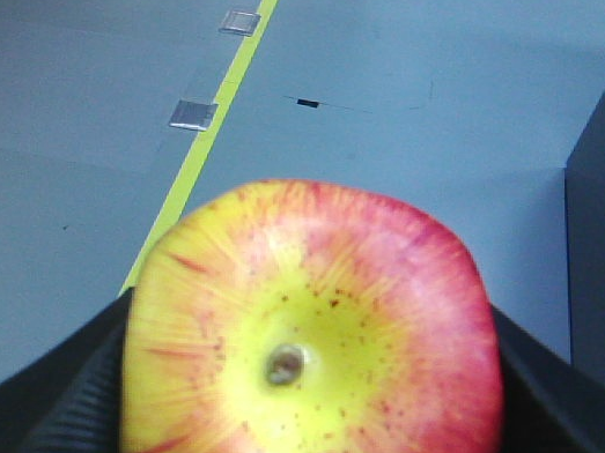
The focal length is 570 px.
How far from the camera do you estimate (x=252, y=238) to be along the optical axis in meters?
0.10

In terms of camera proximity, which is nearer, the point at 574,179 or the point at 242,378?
the point at 242,378

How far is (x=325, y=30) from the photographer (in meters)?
1.88

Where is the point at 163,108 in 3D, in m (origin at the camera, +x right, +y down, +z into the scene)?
(-0.414, -0.355, 1.688)

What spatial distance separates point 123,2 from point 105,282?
112.7 cm

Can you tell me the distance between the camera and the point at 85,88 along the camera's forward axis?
5.726 ft

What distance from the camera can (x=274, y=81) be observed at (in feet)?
5.72

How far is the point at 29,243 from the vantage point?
143.7 cm

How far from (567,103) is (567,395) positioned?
176.8cm

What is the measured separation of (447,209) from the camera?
1454mm

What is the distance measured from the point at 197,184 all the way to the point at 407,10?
3.224ft

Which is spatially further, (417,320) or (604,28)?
(604,28)

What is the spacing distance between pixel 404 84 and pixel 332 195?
169.1 cm

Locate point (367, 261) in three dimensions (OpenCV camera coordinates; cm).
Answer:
(1.2, 0.6, 10.3)

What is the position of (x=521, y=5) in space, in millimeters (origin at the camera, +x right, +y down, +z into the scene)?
(751, -762, 1920)

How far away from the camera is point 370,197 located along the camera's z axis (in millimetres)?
111

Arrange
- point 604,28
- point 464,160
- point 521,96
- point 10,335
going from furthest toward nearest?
point 604,28 → point 521,96 → point 464,160 → point 10,335

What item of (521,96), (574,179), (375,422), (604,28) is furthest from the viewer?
(604,28)

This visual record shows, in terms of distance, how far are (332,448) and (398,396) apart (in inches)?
0.53

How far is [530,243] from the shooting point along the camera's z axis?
1392 mm

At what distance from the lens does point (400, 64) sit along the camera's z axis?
177.1 centimetres
